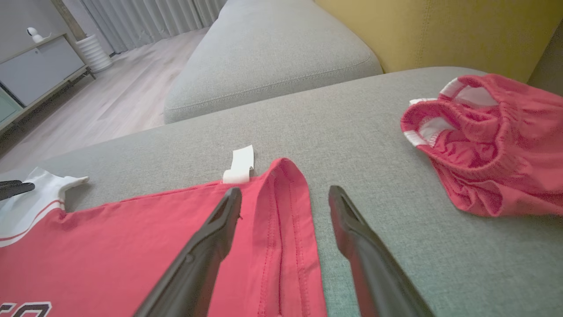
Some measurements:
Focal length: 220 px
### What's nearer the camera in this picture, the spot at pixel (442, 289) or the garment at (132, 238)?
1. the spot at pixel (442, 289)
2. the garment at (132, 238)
1

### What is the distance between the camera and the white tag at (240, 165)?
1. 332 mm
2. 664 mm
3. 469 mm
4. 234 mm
4

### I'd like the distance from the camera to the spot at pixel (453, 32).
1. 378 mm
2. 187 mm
1

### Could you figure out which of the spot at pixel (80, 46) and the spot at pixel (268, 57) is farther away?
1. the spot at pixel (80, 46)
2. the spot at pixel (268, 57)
1

